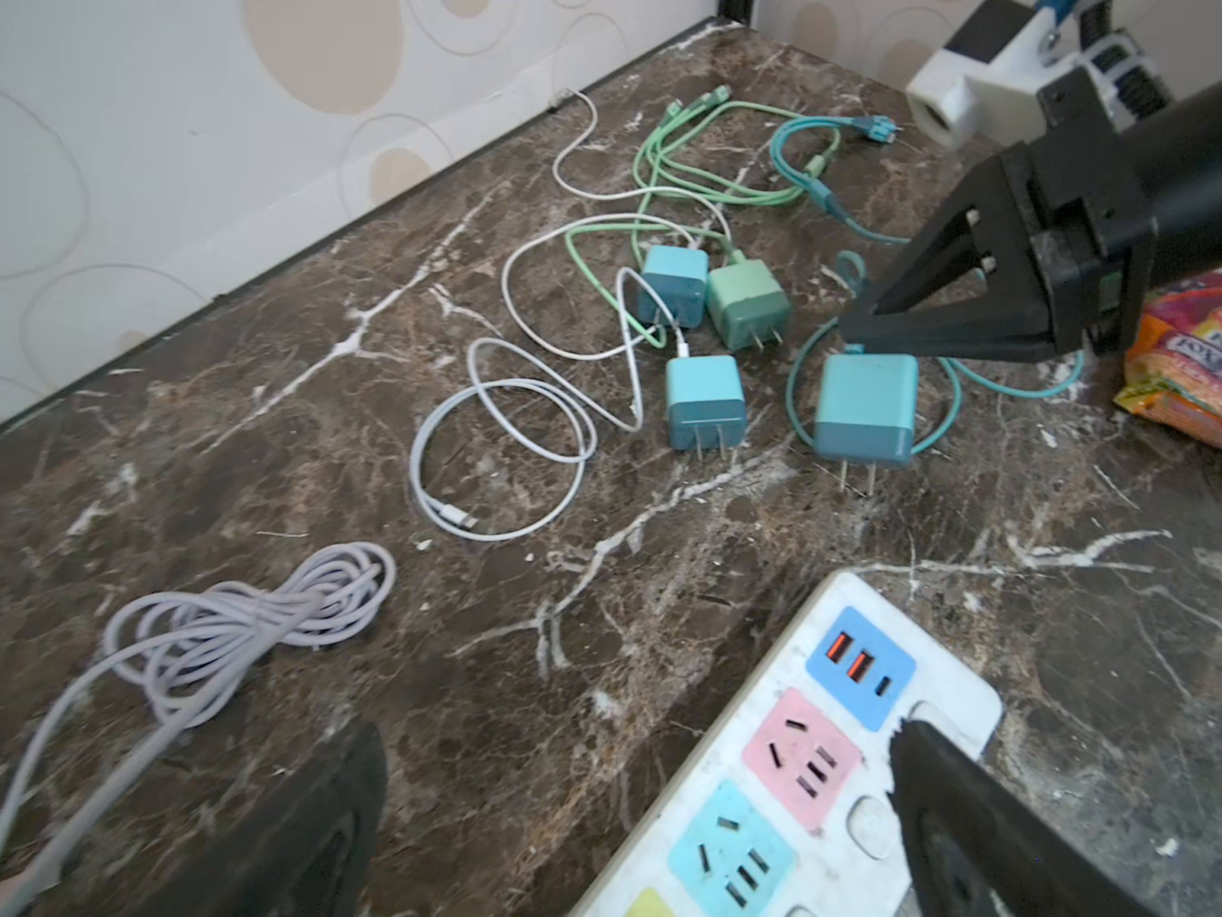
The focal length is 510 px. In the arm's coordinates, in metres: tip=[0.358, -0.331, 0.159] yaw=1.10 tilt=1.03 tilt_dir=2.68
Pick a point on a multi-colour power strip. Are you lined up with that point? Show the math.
Multi-colour power strip: at (817, 688)
Where the gripper would land, going straight down: (643, 783)
Gap right in the image ≈ 0.071 m
Gap up in the image ≈ 0.028 m
Image right, in the arm's axes = (cos(yaw), sin(yaw)) = (cos(1.10), sin(1.10)) = (0.454, 0.891)
Image up, in the arm's axes = (-sin(yaw), cos(yaw)) = (-0.891, 0.454)
Move = gap right · image right + gap up · image up = 0.071 · (0.454, 0.891) + 0.028 · (-0.891, 0.454) = (0.007, 0.076) m
Goal = tip + move = (0.358, -0.331) + (0.007, 0.076) = (0.365, -0.255) m
Length of the move = √(0.007² + 0.076²) = 0.076 m
Lined up (within 0.02 m)? 0.076 ≥ 0.02, so no
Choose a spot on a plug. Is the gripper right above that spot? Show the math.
Plug: at (864, 409)
Where the gripper would land, going straight down: (643, 783)
Gap right in the image ≈ 0.103 m
Gap up in the image ≈ 0.132 m
Image right, in the arm's axes = (cos(yaw), sin(yaw)) = (cos(1.10), sin(1.10)) = (0.454, 0.891)
Image up, in the arm's axes = (-sin(yaw), cos(yaw)) = (-0.891, 0.454)
Move = gap right · image right + gap up · image up = 0.103 · (0.454, 0.891) + 0.132 · (-0.891, 0.454) = (-0.071, 0.152) m
Goal = tip + move = (0.358, -0.331) + (-0.071, 0.152) = (0.287, -0.179) m
Length of the move = √((-0.071)² + 0.152²) = 0.168 m
Lined up (within 0.02 m)? 0.168 ≥ 0.02, so no
